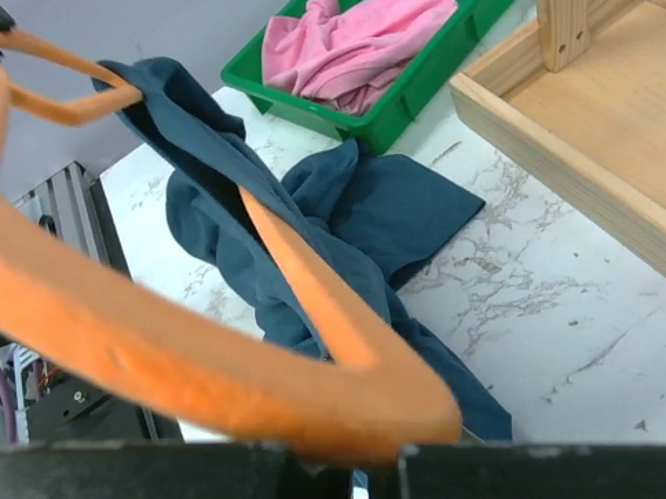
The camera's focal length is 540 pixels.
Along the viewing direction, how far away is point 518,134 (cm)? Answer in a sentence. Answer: Relative to the camera, point 518,134 sits at a depth of 44.6 cm.
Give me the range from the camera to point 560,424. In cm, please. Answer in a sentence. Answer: From the lens, point 560,424 is about 35.3 cm away.
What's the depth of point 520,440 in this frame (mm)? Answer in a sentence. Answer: The camera sees point 520,440 at a depth of 358 mm.
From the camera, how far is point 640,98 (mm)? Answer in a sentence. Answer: The z-distance from the camera to point 640,98 is 466 mm.
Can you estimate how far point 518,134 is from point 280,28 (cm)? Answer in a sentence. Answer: The 3D distance between point 280,28 and point 518,134 comes to 35.8 cm.
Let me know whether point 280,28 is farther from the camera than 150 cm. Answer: no
